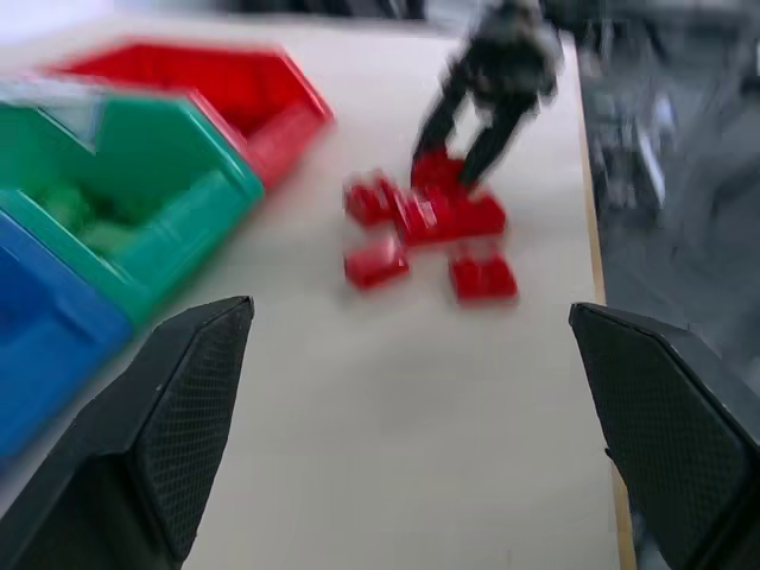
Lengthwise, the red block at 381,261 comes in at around 4 cm.
